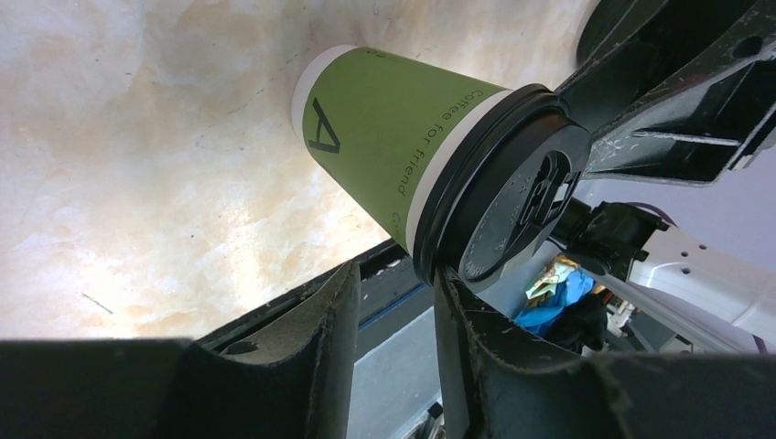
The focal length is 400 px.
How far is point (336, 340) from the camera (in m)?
0.089
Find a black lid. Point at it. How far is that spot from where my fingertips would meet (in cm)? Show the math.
Where the fingertips would meet: pixel (394, 271), depth ≈ 14.9 cm
Black lid: pixel (500, 197), depth ≈ 12.7 cm
Forward = object depth − fingertip depth = 12.7 − 14.9 = -2.2 cm
Right of the fingertips ≈ 3.4 cm
Down from the fingertips ≈ -2.7 cm
Total distance = √(forward² + right² + down²) = √((-2.2)² + 3.4² + (-2.7)²) = 4.9 cm
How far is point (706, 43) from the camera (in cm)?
19.0
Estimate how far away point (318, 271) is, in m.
0.288
